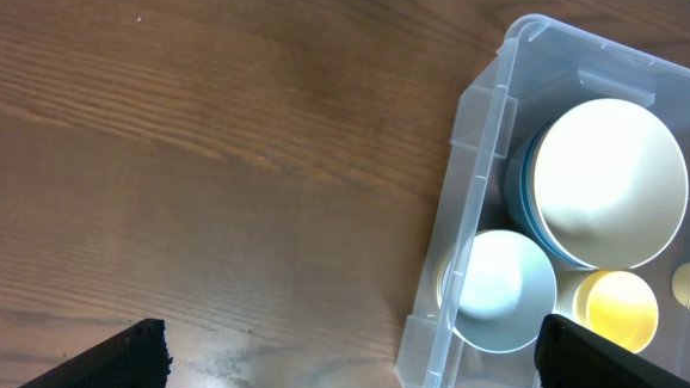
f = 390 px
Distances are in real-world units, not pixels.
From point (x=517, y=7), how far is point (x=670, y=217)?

Around 30.5 centimetres, point to point.

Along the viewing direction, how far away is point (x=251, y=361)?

About 40.9 centimetres from the camera.

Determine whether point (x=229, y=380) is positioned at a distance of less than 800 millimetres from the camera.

yes

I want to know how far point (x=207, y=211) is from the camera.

Roughly 41.2 centimetres.

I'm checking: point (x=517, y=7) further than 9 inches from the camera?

yes

